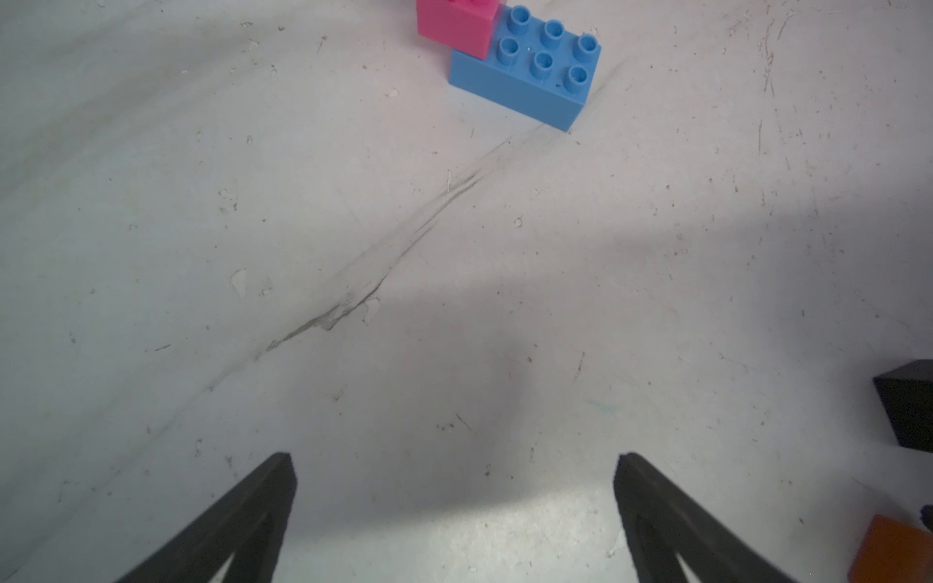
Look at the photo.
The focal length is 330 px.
* **end effector approach offset of the blue brick seen at (536, 71) (millimeters):** 104
* **the blue brick seen at (536, 71) horizontal side vs hand:** right
* **the pink brick seen at (458, 23) in-plane fingertip correction (millimeters; use signs: + is right and up):** (+0, +117)
